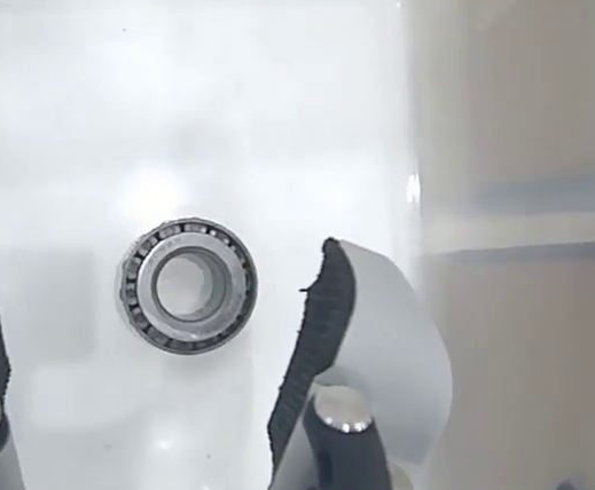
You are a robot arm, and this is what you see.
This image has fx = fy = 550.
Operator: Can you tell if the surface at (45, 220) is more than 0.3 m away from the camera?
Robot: No
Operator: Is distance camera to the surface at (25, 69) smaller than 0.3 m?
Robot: Yes
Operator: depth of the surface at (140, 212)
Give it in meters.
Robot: 0.157 m
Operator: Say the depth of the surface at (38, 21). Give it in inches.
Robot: 5.9 in
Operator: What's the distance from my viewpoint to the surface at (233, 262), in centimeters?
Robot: 15.2 cm
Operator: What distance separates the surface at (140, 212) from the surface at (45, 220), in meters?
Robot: 0.028 m
